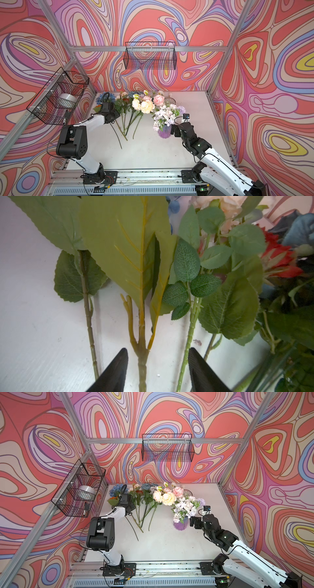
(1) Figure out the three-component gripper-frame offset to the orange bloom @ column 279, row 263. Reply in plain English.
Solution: 5.9 in to the right, 2.2 in up and 2.8 in forward in the hand's frame.
